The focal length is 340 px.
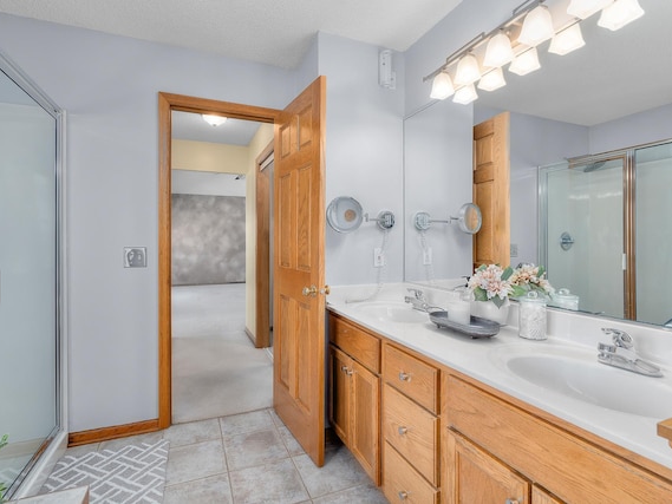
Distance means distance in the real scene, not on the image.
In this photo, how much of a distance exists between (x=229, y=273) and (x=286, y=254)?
7.82 meters

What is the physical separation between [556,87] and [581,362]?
1.08m

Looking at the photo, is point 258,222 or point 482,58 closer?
point 482,58

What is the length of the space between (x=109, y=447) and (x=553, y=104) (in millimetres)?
2907

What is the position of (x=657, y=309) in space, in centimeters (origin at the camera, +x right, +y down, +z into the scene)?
(101, 18, 113)

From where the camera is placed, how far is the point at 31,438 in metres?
1.71

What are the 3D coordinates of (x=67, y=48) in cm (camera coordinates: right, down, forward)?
(-162, -123, 200)

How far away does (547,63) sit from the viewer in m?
1.48

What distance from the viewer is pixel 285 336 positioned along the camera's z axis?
7.44ft

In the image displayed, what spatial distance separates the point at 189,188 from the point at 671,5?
28.5 ft

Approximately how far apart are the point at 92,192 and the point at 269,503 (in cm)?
201

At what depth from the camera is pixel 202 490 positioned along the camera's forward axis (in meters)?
1.66

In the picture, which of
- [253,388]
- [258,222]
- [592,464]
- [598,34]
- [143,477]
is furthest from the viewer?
[258,222]

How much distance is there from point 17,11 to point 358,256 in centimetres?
242

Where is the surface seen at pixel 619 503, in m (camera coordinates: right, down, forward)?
(0.55, 0.49, 0.70)

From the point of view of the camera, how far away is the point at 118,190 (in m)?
2.11

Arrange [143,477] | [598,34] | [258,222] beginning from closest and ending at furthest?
[598,34]
[143,477]
[258,222]

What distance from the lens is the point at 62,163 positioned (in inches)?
77.7

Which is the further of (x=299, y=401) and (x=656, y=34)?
(x=299, y=401)

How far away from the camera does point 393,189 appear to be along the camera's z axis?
2332 mm

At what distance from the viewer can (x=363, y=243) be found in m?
2.24

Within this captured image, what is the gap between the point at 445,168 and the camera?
2064mm

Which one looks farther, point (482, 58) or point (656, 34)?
point (482, 58)
